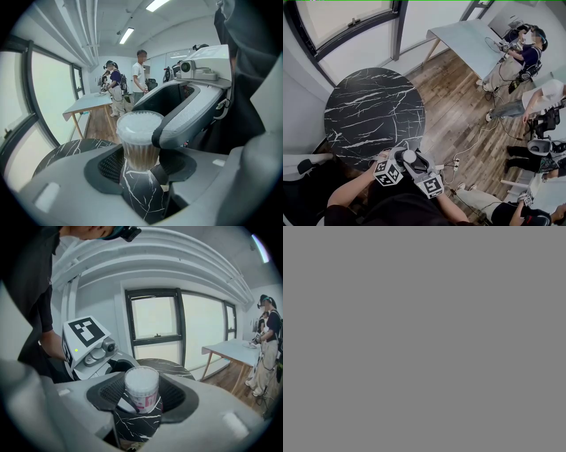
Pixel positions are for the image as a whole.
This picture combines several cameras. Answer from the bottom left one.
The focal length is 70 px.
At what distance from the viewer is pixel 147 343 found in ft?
3.619

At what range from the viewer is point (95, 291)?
701 millimetres

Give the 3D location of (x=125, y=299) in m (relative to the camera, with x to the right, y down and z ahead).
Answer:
(-0.269, -0.642, 0.937)

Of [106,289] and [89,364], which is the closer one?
[89,364]

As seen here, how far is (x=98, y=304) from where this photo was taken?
2.393 feet

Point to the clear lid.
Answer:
[141, 381]

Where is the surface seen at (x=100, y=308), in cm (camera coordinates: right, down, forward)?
(-54.5, -40.4, 73.9)

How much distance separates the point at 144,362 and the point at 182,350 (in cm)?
79.2

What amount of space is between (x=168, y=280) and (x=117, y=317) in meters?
0.900

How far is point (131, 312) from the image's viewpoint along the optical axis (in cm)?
102.7

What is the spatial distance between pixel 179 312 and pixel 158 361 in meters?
0.903

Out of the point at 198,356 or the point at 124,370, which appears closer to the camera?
the point at 124,370

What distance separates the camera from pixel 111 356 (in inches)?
5.20

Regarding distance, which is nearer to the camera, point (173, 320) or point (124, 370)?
point (124, 370)

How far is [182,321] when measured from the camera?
3.368 feet

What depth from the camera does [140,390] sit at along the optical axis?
0.249 feet

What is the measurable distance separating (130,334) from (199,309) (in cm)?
149.6

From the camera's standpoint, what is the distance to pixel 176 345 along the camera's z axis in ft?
3.884
